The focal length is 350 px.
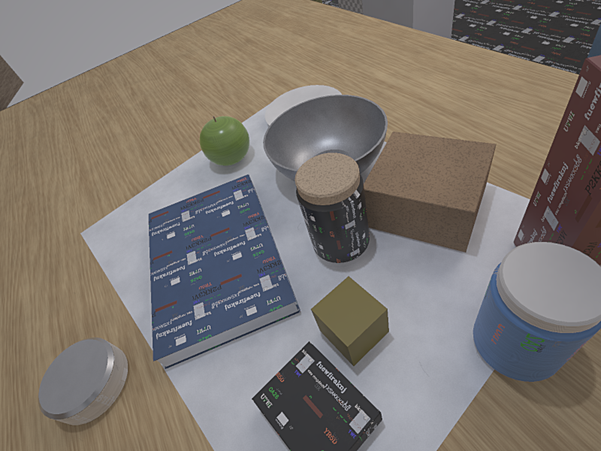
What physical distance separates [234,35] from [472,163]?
0.87m

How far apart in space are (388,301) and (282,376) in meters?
0.14

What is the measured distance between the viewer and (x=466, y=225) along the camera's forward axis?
370 millimetres

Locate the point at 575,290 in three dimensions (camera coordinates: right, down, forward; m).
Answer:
(0.187, 0.044, 0.237)

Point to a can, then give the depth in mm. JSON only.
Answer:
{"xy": [83, 382], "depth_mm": 366}

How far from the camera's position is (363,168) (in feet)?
1.54

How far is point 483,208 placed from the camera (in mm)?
438

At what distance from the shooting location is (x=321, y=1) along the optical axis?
2389 mm

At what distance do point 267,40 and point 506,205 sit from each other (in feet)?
2.53

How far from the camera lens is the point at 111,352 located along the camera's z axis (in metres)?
0.39

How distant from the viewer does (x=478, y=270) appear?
15.23 inches

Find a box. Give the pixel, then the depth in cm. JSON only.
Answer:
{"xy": [428, 188], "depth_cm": 38.5}

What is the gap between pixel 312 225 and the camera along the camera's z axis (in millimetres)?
386

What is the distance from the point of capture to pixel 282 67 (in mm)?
814

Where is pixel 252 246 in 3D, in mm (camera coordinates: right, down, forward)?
(-61, 26, 447)

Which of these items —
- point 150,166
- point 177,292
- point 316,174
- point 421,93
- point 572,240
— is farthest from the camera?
point 150,166

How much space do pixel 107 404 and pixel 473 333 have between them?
383 millimetres

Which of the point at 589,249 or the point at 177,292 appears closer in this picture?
the point at 589,249

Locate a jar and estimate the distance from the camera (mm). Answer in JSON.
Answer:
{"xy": [538, 310], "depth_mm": 234}

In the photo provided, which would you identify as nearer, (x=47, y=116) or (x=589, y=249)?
(x=589, y=249)
